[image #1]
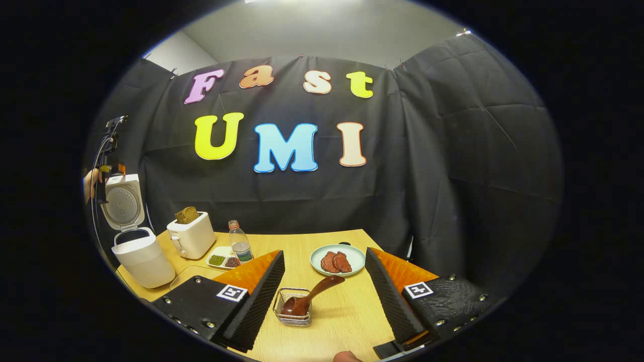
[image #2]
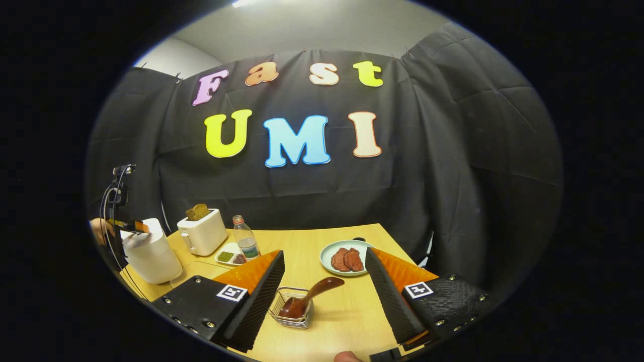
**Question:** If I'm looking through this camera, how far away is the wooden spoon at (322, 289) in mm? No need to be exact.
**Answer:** 195

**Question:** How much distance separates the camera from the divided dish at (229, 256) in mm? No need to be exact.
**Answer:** 487

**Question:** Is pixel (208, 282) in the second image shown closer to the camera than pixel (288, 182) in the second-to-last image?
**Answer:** yes

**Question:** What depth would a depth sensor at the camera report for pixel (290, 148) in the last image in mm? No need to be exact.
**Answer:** 802

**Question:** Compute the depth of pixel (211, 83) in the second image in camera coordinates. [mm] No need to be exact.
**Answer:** 680

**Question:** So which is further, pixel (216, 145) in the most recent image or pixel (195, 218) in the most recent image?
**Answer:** pixel (216, 145) in the most recent image

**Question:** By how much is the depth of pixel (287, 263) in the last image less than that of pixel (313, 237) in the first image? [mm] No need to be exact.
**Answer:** 243

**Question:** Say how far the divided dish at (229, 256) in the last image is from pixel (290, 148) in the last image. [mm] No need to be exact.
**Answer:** 642

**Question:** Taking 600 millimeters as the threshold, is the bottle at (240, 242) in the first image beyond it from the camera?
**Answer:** no

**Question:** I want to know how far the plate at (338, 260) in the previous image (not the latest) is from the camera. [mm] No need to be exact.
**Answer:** 502

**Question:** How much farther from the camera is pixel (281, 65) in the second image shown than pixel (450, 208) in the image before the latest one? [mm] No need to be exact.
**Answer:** 189

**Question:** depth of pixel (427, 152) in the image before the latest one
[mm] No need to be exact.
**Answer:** 703

